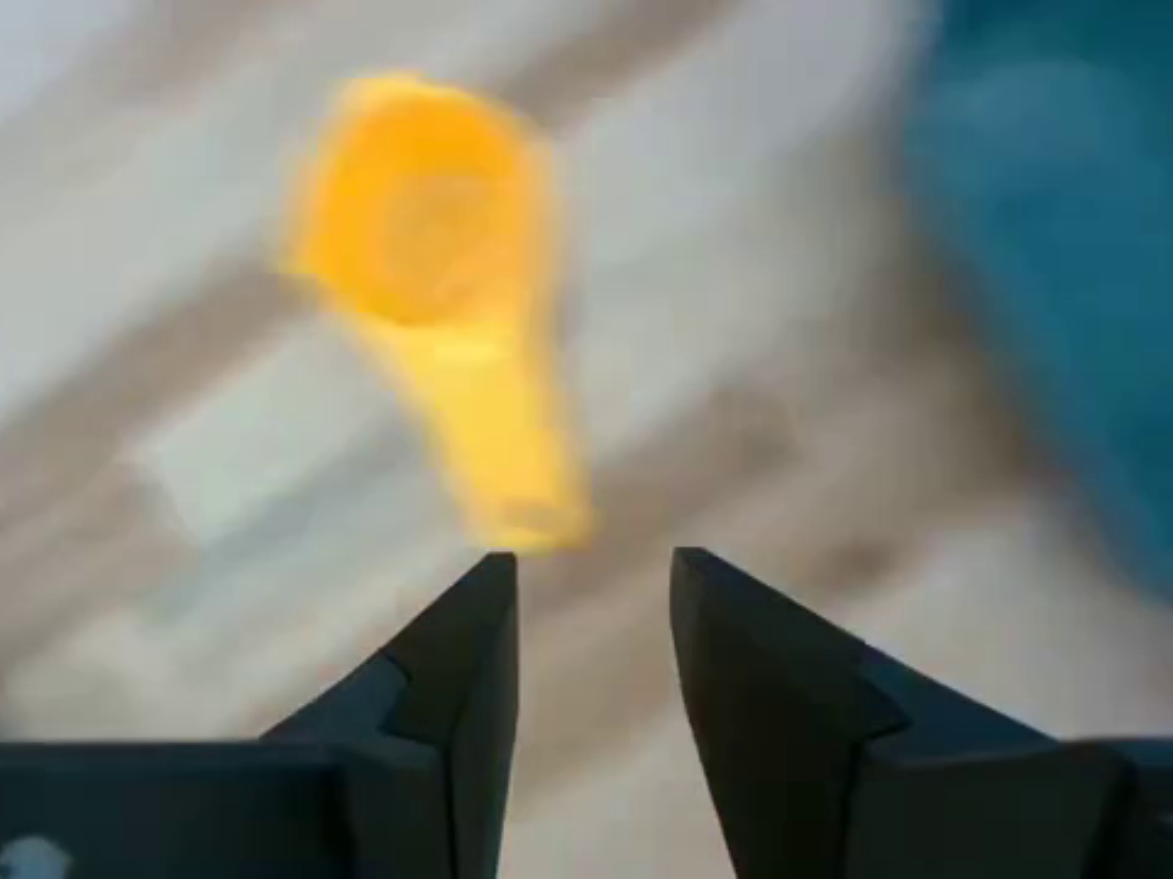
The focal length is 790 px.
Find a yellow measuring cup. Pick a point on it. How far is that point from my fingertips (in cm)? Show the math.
Where the fingertips would meet: pixel (593, 586), depth ≈ 11.0 cm
Yellow measuring cup: pixel (428, 233), depth ≈ 26.1 cm
Ahead = object depth - fingertip depth = 26.1 - 11.0 = 15.1 cm
Right of the fingertips ≈ -4.0 cm
Down from the fingertips ≈ -9.0 cm
Distance = √(ahead² + right² + down²) = √(15.1² + (-4.0)² + (-9.0)²) = 18.0 cm
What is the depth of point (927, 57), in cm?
25.1
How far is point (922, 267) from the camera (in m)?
0.251
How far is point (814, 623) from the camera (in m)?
0.080
